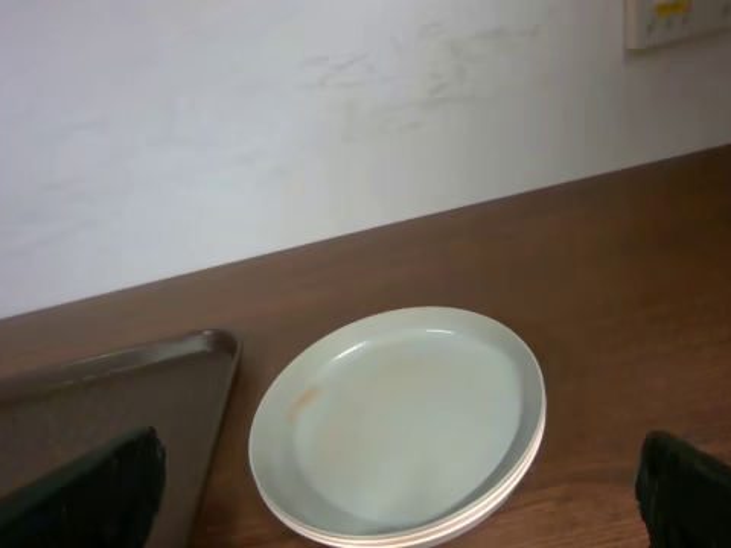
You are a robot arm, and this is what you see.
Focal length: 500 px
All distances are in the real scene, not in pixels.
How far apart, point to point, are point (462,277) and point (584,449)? about 22 cm
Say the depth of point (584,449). about 27 cm
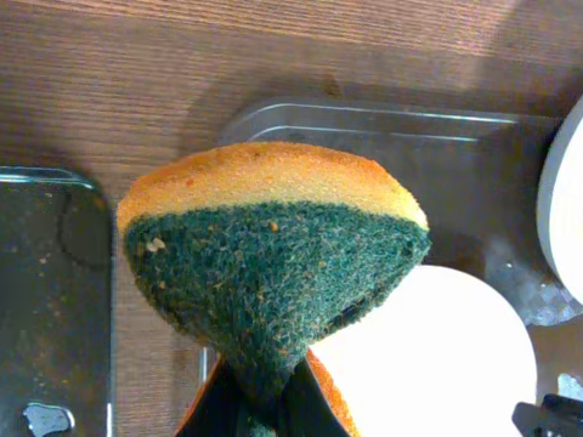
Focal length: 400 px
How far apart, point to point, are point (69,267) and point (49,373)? about 6 cm
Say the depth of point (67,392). about 22 cm
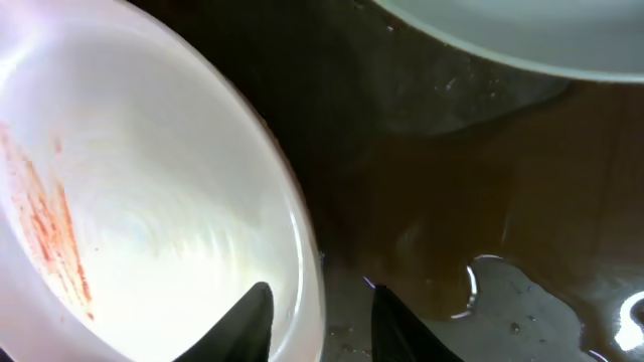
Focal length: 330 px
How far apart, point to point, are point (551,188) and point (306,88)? about 8 cm
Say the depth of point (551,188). about 9 cm
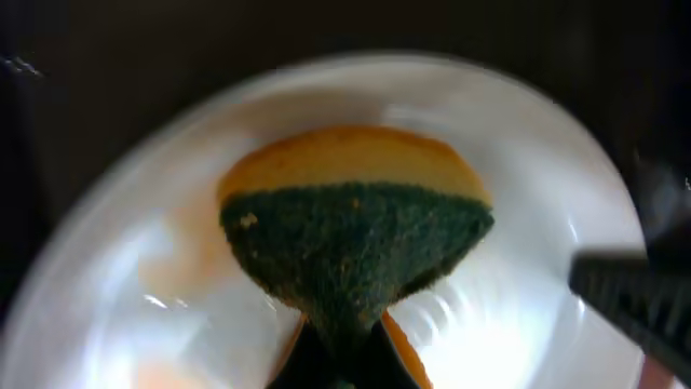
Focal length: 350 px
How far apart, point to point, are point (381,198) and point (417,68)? about 5 cm
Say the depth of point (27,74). about 8 cm
